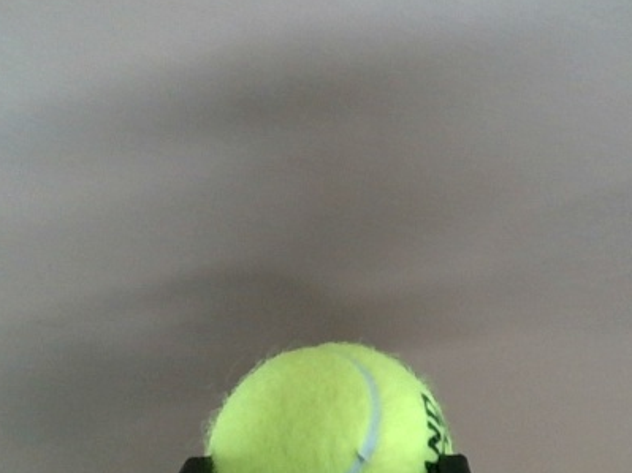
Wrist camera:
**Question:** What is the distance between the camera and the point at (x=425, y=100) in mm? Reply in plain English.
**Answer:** The depth is 245 mm.

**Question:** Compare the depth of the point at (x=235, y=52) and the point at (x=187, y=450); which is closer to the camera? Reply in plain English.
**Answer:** It looks like the point at (x=235, y=52) is nearer.

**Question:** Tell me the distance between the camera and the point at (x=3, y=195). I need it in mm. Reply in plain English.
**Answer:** I'd say 285 mm.

